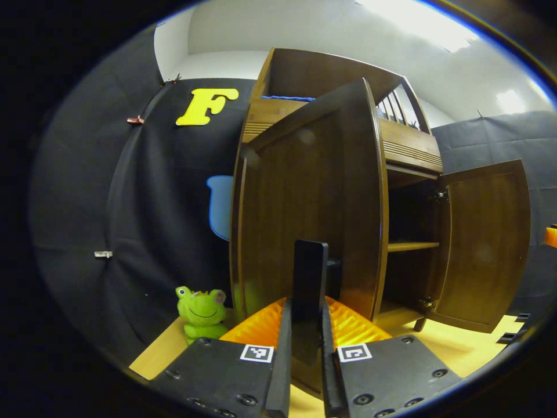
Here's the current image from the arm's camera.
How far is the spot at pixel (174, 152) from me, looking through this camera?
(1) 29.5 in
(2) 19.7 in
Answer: (1)
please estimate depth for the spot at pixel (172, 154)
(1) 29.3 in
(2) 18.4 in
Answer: (1)
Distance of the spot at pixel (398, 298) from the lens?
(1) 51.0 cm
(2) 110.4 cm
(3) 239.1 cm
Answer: (1)
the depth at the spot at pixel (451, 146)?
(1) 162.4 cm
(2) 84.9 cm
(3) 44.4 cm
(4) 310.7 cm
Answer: (2)
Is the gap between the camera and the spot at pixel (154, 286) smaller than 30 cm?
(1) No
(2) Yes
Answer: (1)
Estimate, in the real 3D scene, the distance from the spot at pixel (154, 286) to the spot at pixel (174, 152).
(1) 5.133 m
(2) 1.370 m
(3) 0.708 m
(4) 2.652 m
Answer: (3)
